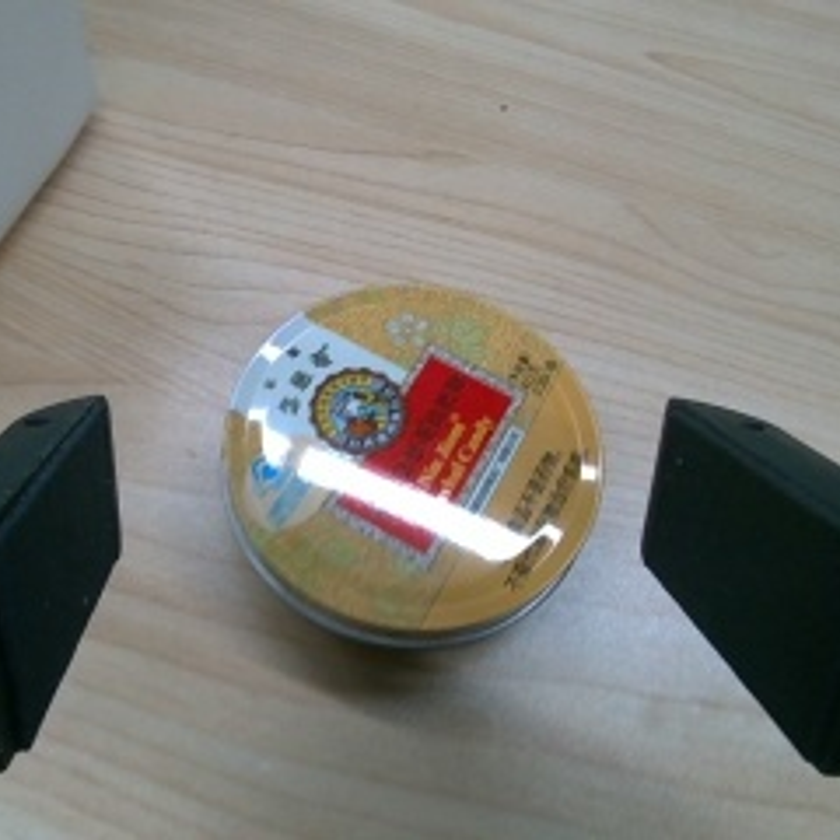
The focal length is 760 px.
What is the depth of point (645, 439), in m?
0.166
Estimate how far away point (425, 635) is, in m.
0.126
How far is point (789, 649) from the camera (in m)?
0.076
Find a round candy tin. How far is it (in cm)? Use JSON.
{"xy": [411, 439], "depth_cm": 13.8}
